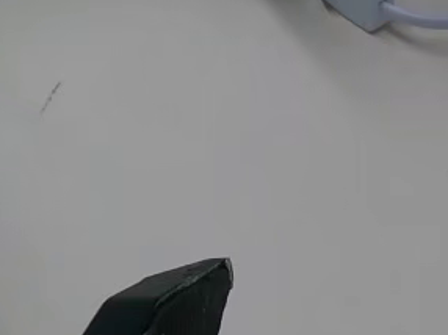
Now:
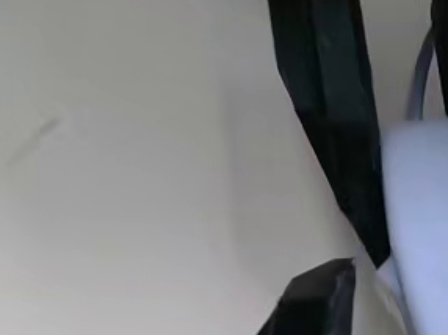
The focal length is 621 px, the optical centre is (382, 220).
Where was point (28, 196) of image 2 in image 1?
[60, 136]
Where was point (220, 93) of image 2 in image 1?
[177, 23]
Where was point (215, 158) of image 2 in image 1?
[194, 66]
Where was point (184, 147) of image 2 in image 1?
[166, 67]
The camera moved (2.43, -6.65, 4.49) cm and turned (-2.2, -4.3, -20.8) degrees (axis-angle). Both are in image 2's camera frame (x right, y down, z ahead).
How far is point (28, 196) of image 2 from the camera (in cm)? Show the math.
In image 1: (60, 136)
Lens distortion: small
Corrected for the turn = (60, 136) rotated by (2.2, 4.3, 20.8) degrees = (167, 17)
Parallax in y = 17 - 196 = -179 px
Pixels from centre = 17 - 220 = -203 px
Depth = (focal length * move down - pixels from centre * move ahead) / parallax = (621 * (-6.65) - (-203) * 4.49) / (-179) = (-4129.65 - (-911.47)) / (-179) = -3218.18 / (-179) = 18.0 cm
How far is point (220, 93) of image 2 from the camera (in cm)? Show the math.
In image 1: (177, 23)
Lens distortion: small
Corrected for the turn = (177, 23) rotated by (2.2, 4.3, 20.8) degrees = (310, -51)
Parallax in y = -51 - 93 = -144 px
Pixels from centre = -51 - 220 = -271 px
Depth = (focal length * move down - pixels from centre * move ahead) / parallax = (621 * (-6.65) - (-271) * 4.49) / (-144) = (-4129.65 - (-1216.79)) / (-144) = -2912.86 / (-144) = 20.2 cm
